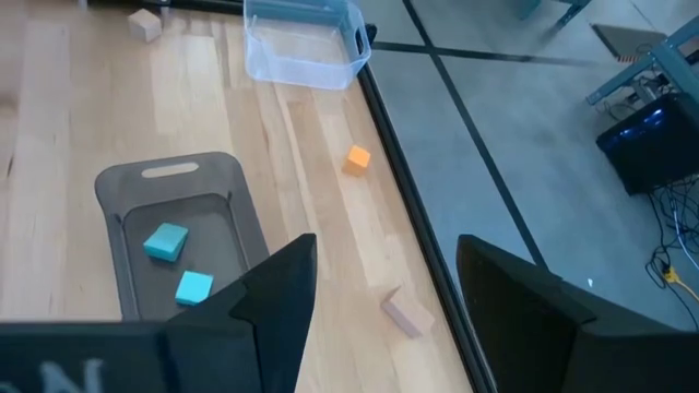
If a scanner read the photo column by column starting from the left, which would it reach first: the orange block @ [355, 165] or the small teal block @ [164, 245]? the small teal block
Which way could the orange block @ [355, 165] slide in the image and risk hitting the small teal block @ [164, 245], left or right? left
